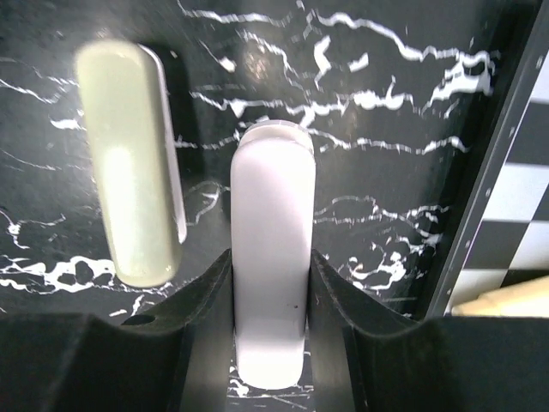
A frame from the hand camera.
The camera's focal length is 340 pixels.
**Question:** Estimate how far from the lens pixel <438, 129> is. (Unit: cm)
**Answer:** Roughly 19.8 cm.

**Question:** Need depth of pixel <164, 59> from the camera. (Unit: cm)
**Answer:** Roughly 16.1 cm.

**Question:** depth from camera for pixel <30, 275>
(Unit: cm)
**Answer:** Roughly 19.7 cm.

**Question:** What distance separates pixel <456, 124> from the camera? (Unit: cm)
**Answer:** Roughly 19.8 cm.

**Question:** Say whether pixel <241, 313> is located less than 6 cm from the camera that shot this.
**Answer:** Nope.

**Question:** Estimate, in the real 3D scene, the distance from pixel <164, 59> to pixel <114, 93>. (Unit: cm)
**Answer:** Roughly 4.4 cm.

